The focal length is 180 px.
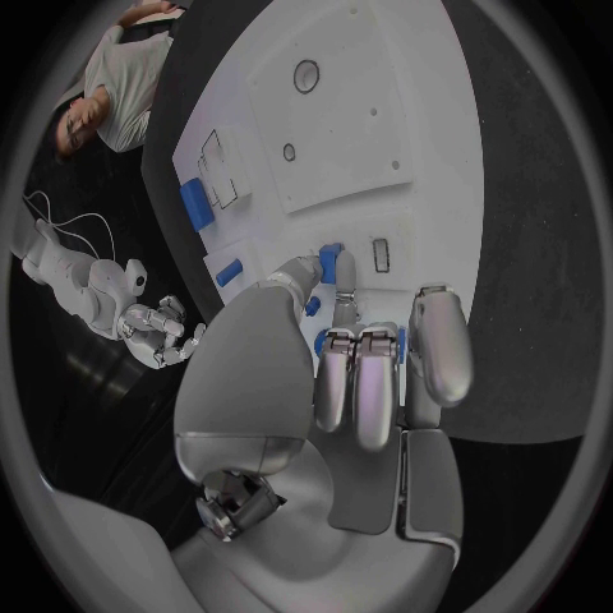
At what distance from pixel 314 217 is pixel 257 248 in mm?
93

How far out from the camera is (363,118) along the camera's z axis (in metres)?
0.08

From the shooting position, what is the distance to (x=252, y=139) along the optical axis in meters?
0.14

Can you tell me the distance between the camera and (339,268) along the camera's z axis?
0.13 metres

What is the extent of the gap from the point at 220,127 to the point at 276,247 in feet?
0.45

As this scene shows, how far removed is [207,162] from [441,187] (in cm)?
23.9

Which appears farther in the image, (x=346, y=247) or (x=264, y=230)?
(x=264, y=230)

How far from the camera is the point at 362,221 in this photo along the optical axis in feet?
0.40

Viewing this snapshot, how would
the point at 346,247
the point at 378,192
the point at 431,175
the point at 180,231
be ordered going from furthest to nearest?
the point at 180,231, the point at 346,247, the point at 378,192, the point at 431,175

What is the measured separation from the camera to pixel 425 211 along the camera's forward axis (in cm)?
9.8

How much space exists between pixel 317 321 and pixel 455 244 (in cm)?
16.8

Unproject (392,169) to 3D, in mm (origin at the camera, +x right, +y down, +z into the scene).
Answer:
(55, -72, 91)

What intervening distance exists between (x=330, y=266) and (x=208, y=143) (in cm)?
17.7

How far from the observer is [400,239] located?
11.2 cm

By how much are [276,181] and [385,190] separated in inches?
3.69

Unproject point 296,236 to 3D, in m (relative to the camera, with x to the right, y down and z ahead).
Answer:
(-0.011, -0.054, 0.161)

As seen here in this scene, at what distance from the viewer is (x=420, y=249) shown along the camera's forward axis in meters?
0.11

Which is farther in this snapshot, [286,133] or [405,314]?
[405,314]

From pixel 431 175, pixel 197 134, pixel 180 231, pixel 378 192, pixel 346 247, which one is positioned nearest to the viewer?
pixel 431 175

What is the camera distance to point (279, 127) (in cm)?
11.2

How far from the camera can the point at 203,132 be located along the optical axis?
0.16 metres

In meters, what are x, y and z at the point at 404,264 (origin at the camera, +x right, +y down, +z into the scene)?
(0.073, -0.026, 0.120)

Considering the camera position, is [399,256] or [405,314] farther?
[405,314]
